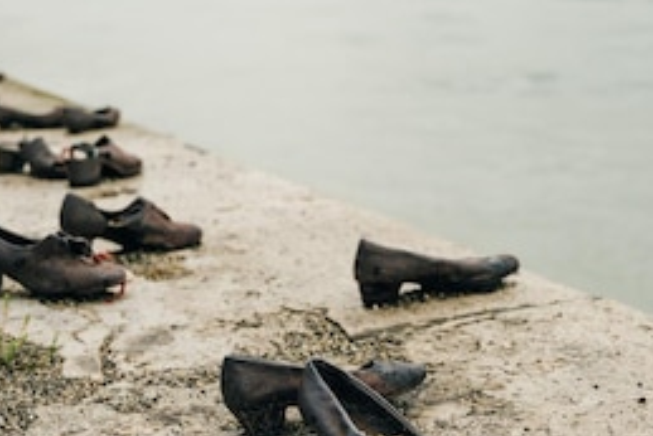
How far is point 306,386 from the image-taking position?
2475mm

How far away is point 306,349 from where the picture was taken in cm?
310

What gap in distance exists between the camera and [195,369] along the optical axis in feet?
9.70

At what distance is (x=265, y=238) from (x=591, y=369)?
5.31 ft

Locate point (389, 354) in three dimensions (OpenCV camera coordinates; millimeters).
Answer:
(142, 303, 3021)

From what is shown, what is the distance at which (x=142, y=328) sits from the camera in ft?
10.7

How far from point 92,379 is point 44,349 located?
0.75 feet

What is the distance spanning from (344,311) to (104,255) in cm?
77

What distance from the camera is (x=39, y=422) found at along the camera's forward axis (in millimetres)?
2631

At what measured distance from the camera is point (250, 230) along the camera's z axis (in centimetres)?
438

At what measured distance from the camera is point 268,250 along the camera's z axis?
13.4ft

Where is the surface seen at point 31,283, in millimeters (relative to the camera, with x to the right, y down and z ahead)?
(-757, 167, 3492)

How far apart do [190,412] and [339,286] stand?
1006 mm

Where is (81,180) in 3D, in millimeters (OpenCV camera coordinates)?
(-936, -147, 5180)

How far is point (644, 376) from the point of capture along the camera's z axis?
2799 millimetres

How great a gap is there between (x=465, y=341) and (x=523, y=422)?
551mm

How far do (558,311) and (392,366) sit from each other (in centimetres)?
81

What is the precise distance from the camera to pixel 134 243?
157 inches
